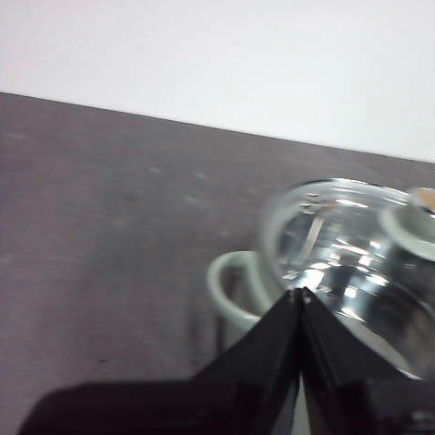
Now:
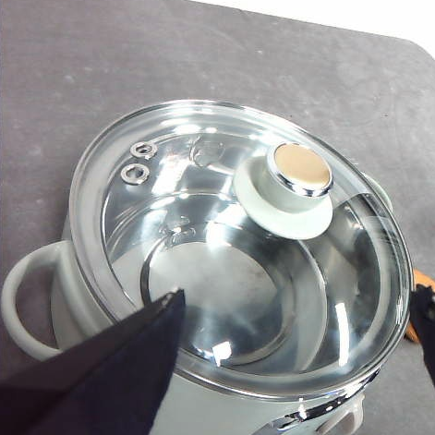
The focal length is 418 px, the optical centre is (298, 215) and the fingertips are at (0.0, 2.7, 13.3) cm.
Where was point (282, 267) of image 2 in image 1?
[412, 336]
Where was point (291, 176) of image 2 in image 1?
[432, 208]
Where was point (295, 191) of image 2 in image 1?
out of view
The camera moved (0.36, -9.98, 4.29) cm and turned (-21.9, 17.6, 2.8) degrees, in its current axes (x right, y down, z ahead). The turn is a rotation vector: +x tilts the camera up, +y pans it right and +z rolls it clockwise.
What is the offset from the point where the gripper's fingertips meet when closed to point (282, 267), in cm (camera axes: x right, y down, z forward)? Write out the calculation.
Same point in image 1: (412, 336)
Lens distortion: small
Without the rotation = (412, 336) rotated by (21.9, -17.6, -2.8) degrees = (279, 168)
Parallax in y = 168 - 267 = -99 px
Pixels from centre = 168 - 215 = -47 px
Depth = (focal length * move down - pixels from centre * move ahead) / parallax = (418 * (-9.98) - (-47) * 4.29) / (-99) = (-4171.64 - (-201.63)) / (-99) = -3970.01 / (-99) = 40.1 cm
Right of the camera = (x - centre x) * depth / focal length = (282 - 298) * 40.1 / 418 = -1.5 cm
Down from the camera = (y - centre y) * depth / focal length = (267 - 215) * 40.1 / 418 = 5.0 cm
Offset = (right, down, depth) - fingertips = (-1.5, 5.0, 40.1) - (0.0, 2.7, 13.3) = (-1.5, 2.3, 26.8) cm
Between the fingers? no
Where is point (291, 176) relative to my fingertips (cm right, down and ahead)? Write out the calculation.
Same point in image 1: (432, 208)
Lens distortion: small
Without the rotation = (432, 208) rotated by (21.9, -17.6, -2.8) degrees = (299, 38)
Parallax in y = 38 - 176 = -138 px
Pixels from centre = 38 - 215 = -177 px
Depth = (focal length * move down - pixels from centre * move ahead) / parallax = (418 * (-9.98) - (-177) * 4.29) / (-138) = (-4171.64 - (-759.33)) / (-138) = -3412.31 / (-138) = 24.7 cm
Right of the camera = (x - centre x) * depth / focal length = (291 - 298) * 24.7 / 418 = -0.4 cm
Down from the camera = (y - centre y) * depth / focal length = (176 - 215) * 24.7 / 418 = -2.3 cm
Offset = (right, down, depth) - fingertips = (-0.4, -2.3, 24.7) - (0.0, 2.7, 13.3) = (-0.4, -5.0, 11.4) cm
Between the fingers? no
